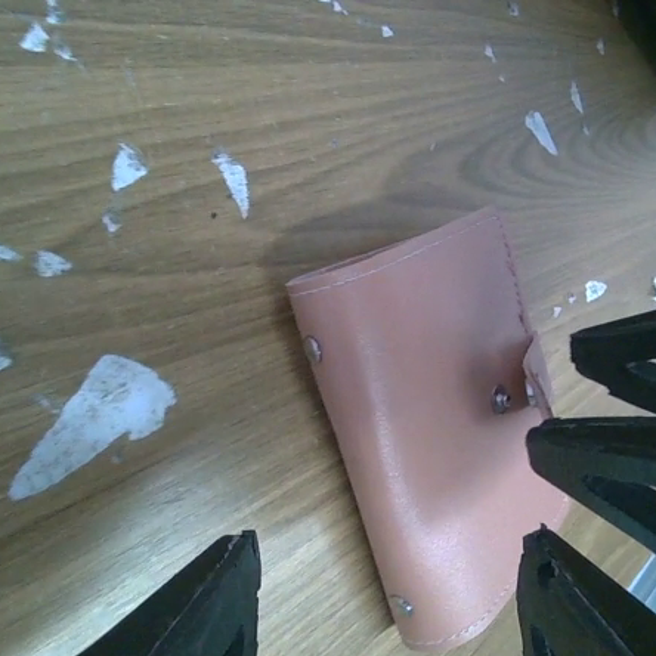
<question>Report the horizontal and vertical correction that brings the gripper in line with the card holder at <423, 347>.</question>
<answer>Right: 0.4 inches, up: 0.4 inches</answer>
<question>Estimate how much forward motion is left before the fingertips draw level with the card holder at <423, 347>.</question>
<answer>About 2.5 inches</answer>
